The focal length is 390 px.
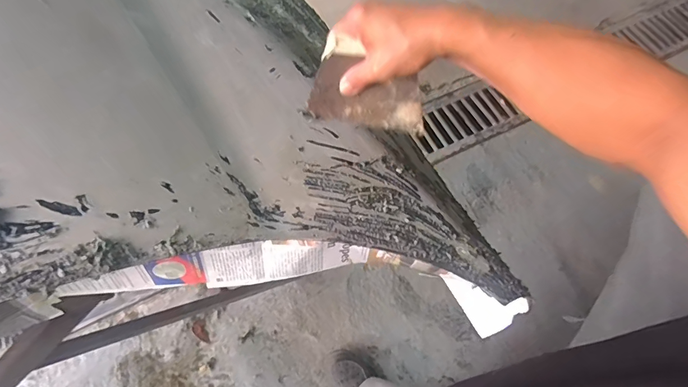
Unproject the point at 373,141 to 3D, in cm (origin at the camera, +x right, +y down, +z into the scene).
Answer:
(3.5, -6.1, 46.3)

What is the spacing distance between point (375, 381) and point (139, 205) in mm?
606

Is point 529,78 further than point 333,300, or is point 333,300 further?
point 333,300

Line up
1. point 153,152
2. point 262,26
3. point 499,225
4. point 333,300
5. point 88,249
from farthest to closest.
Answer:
point 499,225 > point 333,300 > point 262,26 > point 153,152 > point 88,249

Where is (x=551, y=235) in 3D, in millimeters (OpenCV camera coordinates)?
(787, 159, 1488)

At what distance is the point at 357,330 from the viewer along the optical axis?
1.30 m

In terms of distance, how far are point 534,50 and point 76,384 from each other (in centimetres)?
143.6

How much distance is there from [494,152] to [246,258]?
146.3 centimetres

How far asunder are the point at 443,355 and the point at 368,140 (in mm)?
1076

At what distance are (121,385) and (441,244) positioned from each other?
1.19 meters

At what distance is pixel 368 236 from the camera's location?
0.42 metres

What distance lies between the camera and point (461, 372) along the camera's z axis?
4.221ft

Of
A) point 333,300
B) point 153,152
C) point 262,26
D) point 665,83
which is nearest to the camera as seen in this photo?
point 665,83

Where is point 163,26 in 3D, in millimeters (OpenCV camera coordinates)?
(-238, -220, 515)

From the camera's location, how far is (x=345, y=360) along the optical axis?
120.7 cm

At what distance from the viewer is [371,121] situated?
0.47 meters

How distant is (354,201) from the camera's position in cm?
43.8

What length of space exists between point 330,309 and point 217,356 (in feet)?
1.26

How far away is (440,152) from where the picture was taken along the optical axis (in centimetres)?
163.1

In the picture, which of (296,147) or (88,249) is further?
(296,147)

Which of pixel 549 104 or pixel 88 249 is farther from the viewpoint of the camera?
pixel 88 249

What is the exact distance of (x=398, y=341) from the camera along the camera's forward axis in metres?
1.30

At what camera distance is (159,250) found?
0.40 m
